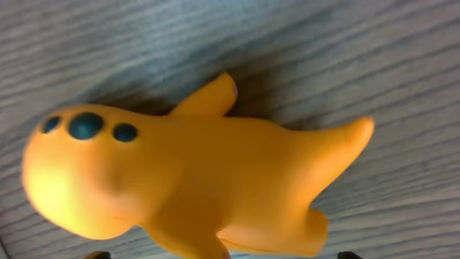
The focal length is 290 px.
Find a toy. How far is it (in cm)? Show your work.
Location: (212, 179)
Opposite edges: (41, 123), (308, 204)
Span in the image = √((308 − 41)² + (204 − 123)²) = 279 px
Real span ≈ 11.3 cm
Distance from the camera = focal length × real span / span in the image = 290 × 11.3 / 279 = 11.7 cm
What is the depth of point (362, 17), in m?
0.14
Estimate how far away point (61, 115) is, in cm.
11.6
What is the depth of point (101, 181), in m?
0.11
